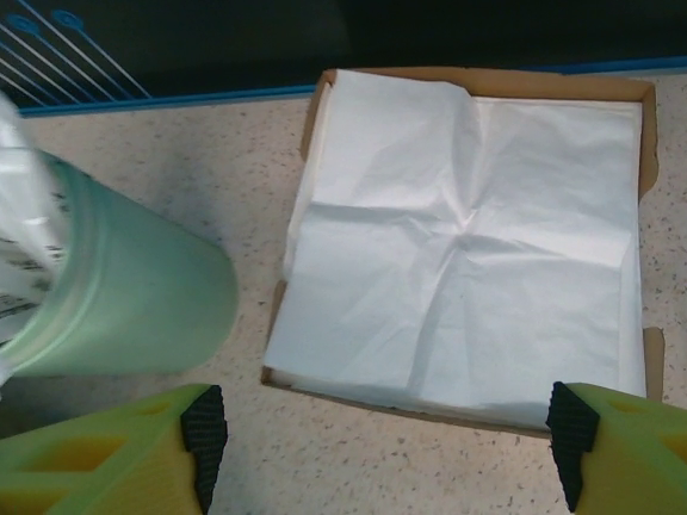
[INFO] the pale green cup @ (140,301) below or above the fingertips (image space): above
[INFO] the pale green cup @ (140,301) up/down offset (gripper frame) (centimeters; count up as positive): -6.5
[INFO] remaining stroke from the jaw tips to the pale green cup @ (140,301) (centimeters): 13.1
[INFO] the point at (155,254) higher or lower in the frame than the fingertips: higher
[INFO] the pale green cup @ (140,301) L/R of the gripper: left
